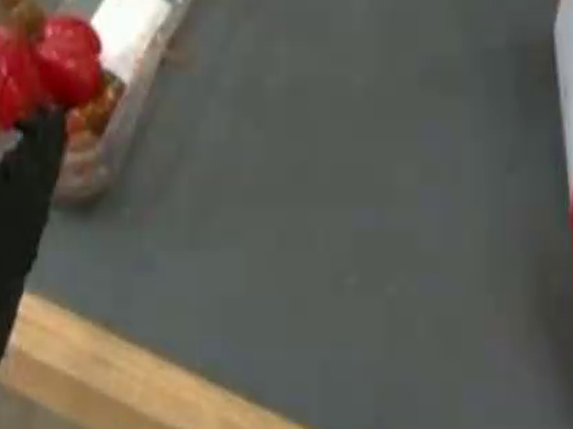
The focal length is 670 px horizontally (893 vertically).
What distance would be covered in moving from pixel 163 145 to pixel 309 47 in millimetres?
109

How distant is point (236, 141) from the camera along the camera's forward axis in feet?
1.049

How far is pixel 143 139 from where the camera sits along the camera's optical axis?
0.310 metres

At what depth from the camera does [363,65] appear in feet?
1.239

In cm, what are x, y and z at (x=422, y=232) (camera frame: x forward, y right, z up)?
(30.8, 6.2, -0.5)

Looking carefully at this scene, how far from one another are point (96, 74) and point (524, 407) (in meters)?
0.206

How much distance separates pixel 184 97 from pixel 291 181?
66 mm

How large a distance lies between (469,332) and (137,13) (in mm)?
207

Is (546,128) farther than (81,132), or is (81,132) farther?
(546,128)

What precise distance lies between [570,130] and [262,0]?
7.59 inches

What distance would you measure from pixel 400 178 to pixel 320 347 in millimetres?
94

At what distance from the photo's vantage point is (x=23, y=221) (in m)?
0.101

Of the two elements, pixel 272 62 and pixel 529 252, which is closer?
pixel 529 252

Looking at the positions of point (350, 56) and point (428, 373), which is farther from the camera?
point (350, 56)

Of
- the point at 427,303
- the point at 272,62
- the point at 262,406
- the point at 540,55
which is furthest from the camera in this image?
the point at 540,55

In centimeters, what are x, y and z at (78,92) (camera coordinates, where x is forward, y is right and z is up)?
(28.9, -9.1, 4.1)

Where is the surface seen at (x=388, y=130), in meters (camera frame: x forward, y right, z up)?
(0.346, 0.053, 0.033)

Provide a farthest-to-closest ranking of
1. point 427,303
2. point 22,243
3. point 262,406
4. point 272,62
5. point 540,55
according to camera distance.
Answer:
point 540,55 → point 272,62 → point 427,303 → point 262,406 → point 22,243

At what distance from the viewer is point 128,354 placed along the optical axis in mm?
245

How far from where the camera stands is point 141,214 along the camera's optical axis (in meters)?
0.283

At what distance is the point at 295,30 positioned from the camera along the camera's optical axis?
1.259 feet

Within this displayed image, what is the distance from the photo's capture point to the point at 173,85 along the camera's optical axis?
336 mm

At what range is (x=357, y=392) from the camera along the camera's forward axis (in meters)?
0.253
